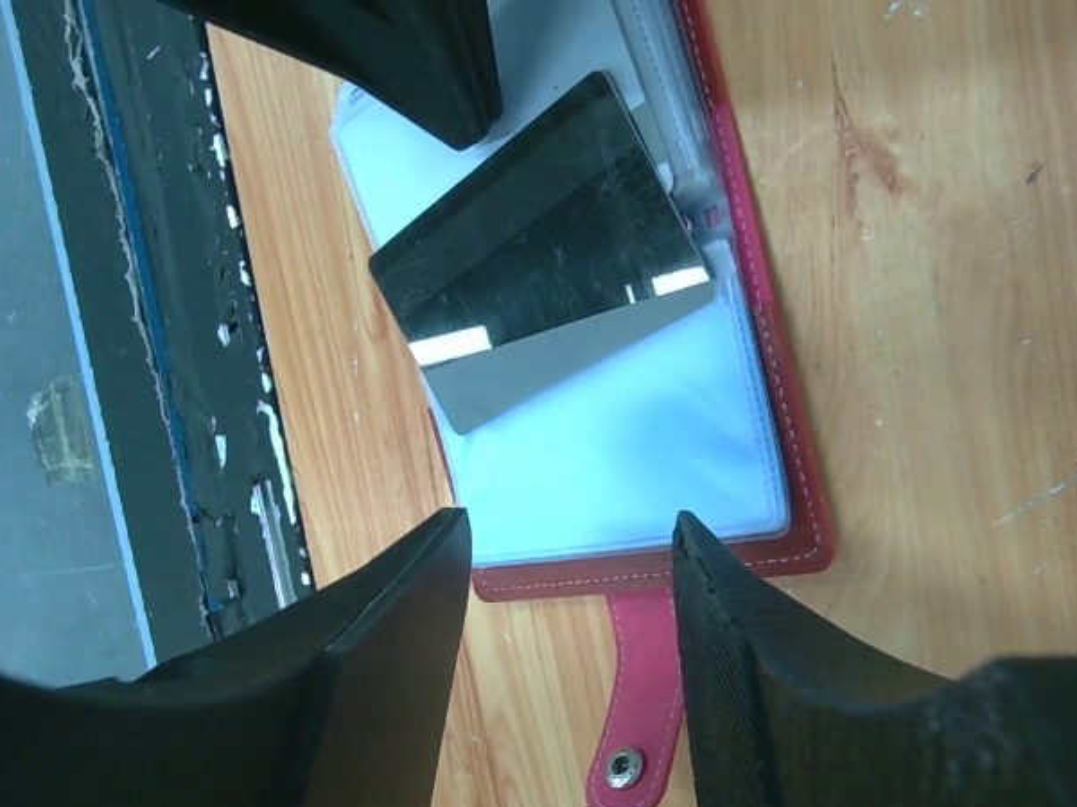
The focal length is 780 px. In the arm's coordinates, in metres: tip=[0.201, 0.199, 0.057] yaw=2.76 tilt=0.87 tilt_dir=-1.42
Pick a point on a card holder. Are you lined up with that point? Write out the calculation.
Card holder: pixel (612, 467)
Spot straight below the gripper: (640, 495)
Gap right in the image: about -0.008 m
Gap up in the image: about 0.006 m
Image right, in the arm's axes = (cos(yaw), sin(yaw)) = (cos(2.76), sin(2.76)) = (-0.928, 0.372)
Image up, in the arm's axes = (-sin(yaw), cos(yaw)) = (-0.372, -0.928)
Move = gap right * image right + gap up * image up = -0.008 * (-0.928, 0.372) + 0.006 * (-0.372, -0.928) = (0.005, -0.009) m
Goal = tip + move = (0.201, 0.199) + (0.005, -0.009) = (0.206, 0.190) m
Length of the move = sqrt(0.005^2 + (-0.009)^2) = 0.010 m
Lined up (within 0.02 m)? 0.010 < 0.02, so yes
